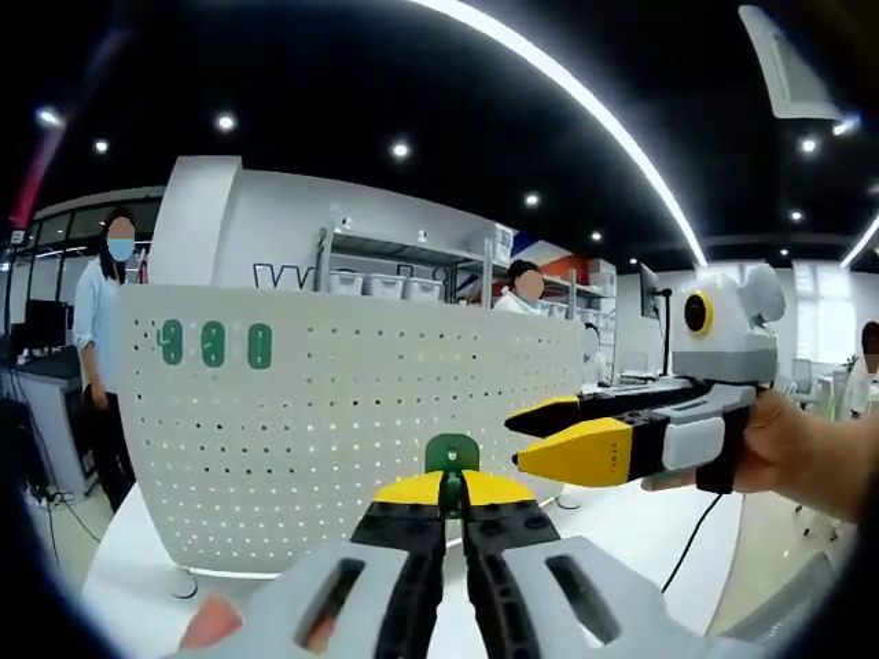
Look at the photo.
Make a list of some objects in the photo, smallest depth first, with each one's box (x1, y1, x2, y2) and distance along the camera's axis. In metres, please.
white pegboard: [119, 284, 581, 573], 0.243 m
black computer monitor: [639, 264, 661, 320], 1.660 m
metal shelving rack: [315, 227, 617, 369], 1.934 m
white storage bin: [328, 270, 364, 295], 2.077 m
white storage bin: [363, 273, 405, 299], 2.221 m
white storage bin: [402, 277, 444, 302], 2.374 m
white storage bin: [466, 222, 515, 265], 2.944 m
white storage bin: [549, 303, 567, 319], 3.409 m
white storage bin: [588, 259, 617, 297], 4.500 m

